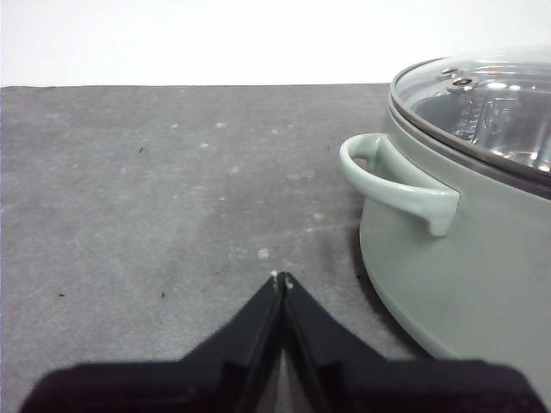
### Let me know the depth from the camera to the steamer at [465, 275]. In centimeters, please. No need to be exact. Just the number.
19

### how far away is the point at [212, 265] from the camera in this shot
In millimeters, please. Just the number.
315

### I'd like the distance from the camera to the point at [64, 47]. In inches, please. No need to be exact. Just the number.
27

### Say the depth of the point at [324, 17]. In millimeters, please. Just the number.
689

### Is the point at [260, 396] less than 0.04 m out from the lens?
nope

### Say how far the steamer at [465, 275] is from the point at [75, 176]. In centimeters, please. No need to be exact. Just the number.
41

